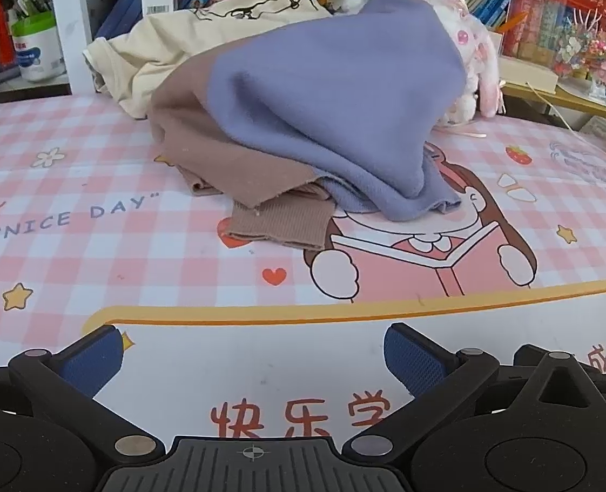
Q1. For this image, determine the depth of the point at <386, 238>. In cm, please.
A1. Approx. 31.5 cm.

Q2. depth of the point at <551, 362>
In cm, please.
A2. Approx. 8.2 cm.

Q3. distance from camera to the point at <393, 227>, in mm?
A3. Approx. 324 mm.

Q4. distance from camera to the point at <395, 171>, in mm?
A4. Approx. 316 mm.

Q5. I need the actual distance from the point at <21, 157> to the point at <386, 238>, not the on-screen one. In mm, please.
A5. Approx. 382 mm.

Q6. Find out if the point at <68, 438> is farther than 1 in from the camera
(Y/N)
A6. Y.

